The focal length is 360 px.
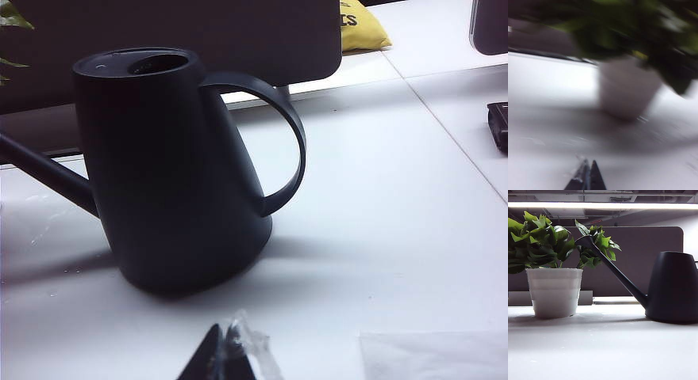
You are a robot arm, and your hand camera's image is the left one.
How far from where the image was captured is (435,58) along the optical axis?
0.66 metres

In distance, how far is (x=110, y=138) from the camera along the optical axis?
24.3cm

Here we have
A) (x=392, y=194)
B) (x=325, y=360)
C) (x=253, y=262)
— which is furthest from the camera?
(x=392, y=194)

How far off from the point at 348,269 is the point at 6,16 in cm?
37.9

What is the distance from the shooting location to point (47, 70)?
62.4cm

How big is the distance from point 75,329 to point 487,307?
298 mm

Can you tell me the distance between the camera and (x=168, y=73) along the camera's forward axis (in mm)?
228

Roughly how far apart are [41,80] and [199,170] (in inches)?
21.22

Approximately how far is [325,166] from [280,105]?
7.12 inches

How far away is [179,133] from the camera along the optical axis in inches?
9.54

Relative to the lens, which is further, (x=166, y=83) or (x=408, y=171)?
(x=408, y=171)

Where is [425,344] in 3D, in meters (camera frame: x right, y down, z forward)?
(0.103, 0.096, 0.224)

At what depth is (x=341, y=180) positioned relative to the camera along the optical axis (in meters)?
0.39

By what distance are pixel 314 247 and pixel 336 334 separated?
0.09m

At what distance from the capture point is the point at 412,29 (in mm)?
854

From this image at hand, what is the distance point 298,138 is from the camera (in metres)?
0.27

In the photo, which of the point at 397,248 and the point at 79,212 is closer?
the point at 397,248

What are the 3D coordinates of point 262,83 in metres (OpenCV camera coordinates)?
(0.003, -0.075, 0.258)

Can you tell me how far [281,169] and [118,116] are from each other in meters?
0.23

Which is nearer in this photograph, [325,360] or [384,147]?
[325,360]

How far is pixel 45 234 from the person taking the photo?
404 millimetres

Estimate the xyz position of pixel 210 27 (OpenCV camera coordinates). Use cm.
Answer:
(-7.5, -25.2, 56.3)

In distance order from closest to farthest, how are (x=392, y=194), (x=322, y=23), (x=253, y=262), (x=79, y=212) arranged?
(x=253, y=262)
(x=392, y=194)
(x=79, y=212)
(x=322, y=23)
